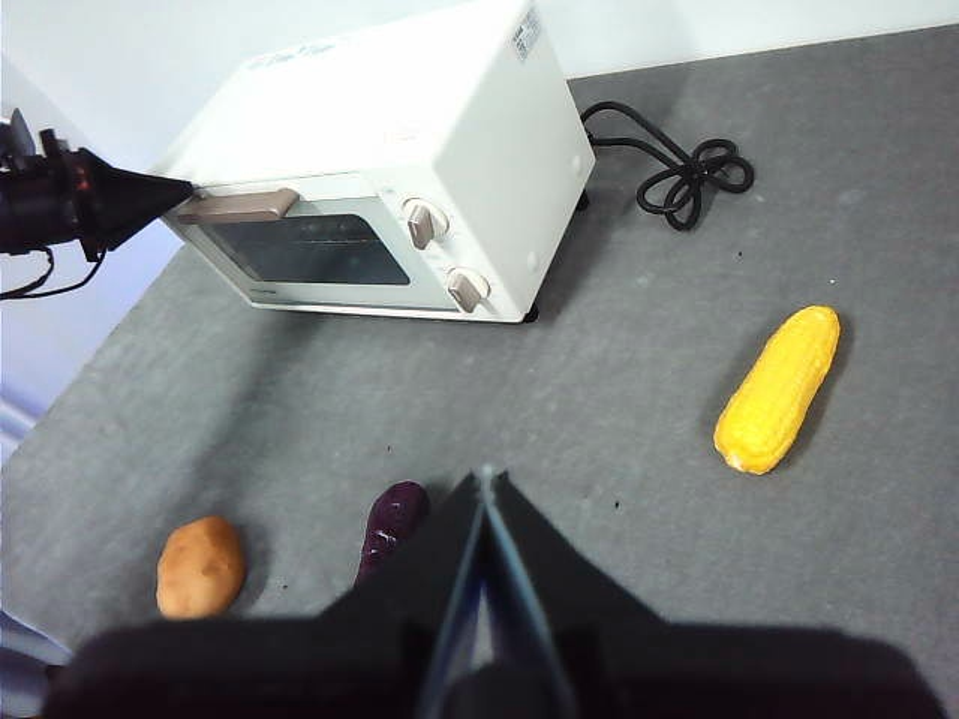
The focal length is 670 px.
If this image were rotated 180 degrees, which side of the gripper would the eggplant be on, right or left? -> right
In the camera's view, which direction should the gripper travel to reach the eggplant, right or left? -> left
